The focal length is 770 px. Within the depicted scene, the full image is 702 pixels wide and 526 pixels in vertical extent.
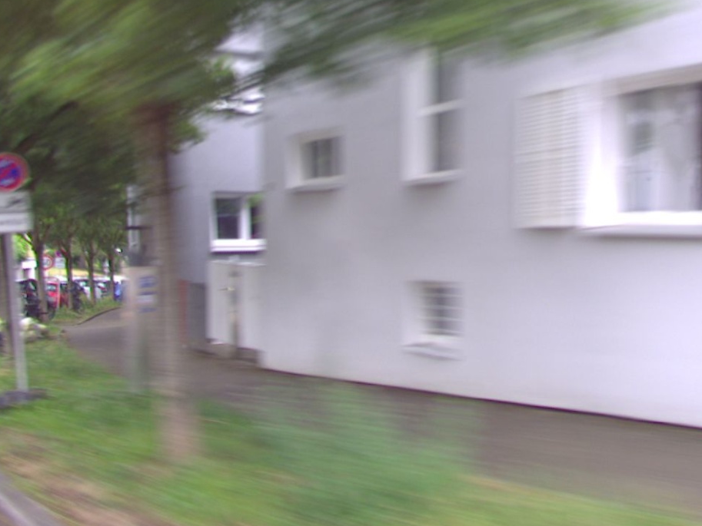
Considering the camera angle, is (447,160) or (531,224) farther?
(447,160)

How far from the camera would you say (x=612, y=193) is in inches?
257

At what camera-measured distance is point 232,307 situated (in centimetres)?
1319

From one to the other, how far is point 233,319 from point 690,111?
8.98 metres

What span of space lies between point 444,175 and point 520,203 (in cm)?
135

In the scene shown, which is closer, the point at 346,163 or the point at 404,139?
the point at 404,139

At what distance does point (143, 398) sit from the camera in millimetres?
9185

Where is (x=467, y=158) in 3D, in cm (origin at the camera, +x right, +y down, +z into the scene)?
(120, -105, 779)

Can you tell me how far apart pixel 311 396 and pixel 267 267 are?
258 centimetres

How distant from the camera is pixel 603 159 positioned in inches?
254

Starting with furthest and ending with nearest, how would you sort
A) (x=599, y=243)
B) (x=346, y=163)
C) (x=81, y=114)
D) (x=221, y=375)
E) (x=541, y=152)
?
(x=221, y=375)
(x=81, y=114)
(x=346, y=163)
(x=541, y=152)
(x=599, y=243)

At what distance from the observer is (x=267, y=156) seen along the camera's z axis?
11.4 meters

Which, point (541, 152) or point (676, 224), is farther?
point (541, 152)

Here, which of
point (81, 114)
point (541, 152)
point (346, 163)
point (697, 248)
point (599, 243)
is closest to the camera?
point (697, 248)

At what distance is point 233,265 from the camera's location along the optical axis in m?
14.3

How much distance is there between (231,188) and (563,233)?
10965 mm

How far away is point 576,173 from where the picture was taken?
21.4 ft

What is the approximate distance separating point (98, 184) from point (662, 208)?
23.5 ft

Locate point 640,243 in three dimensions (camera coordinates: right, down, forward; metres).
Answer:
(2.38, -0.16, 6.06)

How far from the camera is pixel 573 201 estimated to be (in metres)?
6.57

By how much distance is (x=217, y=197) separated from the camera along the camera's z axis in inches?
666

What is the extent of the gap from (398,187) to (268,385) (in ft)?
11.7

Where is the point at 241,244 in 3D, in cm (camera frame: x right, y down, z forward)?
(-274, -47, 2046)
